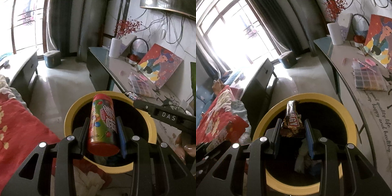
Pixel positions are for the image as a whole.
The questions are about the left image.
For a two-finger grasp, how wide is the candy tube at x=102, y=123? approx. 2.8cm
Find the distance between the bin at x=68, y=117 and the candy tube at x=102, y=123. approx. 17.8cm
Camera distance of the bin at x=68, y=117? approx. 24.3cm
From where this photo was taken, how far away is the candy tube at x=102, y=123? approx. 9.2cm
